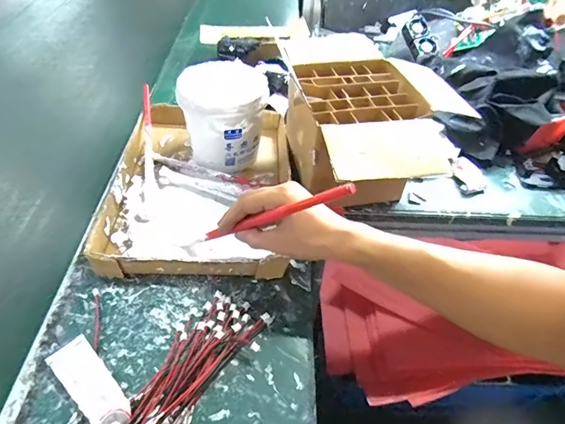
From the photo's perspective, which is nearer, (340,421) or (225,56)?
(225,56)

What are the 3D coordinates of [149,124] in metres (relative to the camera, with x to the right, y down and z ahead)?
(-0.209, -0.137, 0.605)

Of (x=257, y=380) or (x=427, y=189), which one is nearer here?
(x=257, y=380)

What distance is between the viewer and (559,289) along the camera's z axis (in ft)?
1.14

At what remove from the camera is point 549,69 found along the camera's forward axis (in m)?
0.62

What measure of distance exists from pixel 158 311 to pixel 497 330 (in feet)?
1.13

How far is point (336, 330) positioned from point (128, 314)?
628 mm

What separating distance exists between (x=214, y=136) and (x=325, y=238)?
0.24 m

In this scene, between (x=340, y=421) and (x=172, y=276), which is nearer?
(x=172, y=276)

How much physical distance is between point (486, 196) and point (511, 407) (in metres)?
0.68

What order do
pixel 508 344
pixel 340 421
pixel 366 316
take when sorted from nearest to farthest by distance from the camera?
pixel 508 344 < pixel 366 316 < pixel 340 421

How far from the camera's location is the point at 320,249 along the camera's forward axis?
37.2 centimetres

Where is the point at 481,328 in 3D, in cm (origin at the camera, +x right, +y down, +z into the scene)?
(19.0, 11.2, 37.0)

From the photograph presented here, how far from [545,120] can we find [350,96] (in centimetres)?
32.0

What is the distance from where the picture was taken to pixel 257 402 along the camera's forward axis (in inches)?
14.47

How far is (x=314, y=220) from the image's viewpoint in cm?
36.8

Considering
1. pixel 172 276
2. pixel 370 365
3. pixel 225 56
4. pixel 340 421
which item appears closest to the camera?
pixel 172 276

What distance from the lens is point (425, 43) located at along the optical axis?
0.74 m

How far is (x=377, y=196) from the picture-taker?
551mm

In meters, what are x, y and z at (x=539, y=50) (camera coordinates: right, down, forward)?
(0.431, -0.271, 0.646)

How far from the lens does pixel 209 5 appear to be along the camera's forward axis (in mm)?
1012

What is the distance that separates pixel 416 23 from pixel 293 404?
0.72 metres

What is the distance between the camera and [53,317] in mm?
418
